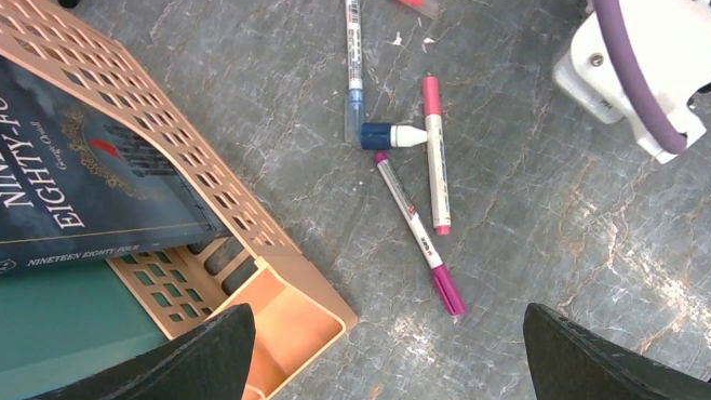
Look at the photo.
If the gripper moved sideways into the magenta marker at pixel (455,306), which side of the gripper, right or left, would trail behind the contact, as the camera sees it?
1: right 2: left
Answer: 2
Shifting the gripper to the camera's left: is that moving closer to the magenta marker at pixel (455,306)?
1: yes 2: no
Answer: 2
